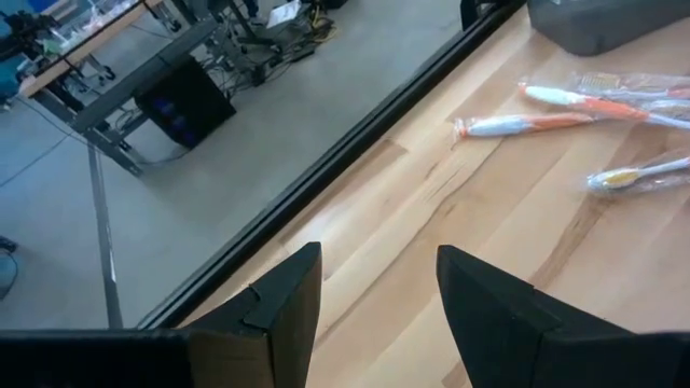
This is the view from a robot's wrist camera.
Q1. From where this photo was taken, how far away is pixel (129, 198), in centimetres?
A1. Roughly 251.3 centimetres from the viewpoint.

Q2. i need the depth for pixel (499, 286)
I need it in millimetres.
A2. Pixel (499, 286) sits about 76 millimetres away.

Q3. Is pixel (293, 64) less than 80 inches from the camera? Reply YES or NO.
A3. NO

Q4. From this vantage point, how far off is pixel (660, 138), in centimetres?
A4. Maybe 27.8 centimetres.

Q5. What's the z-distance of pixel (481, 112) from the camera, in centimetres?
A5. Looks like 37.9 centimetres.

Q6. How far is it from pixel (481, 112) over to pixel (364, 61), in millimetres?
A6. Around 2170 millimetres, point to point.

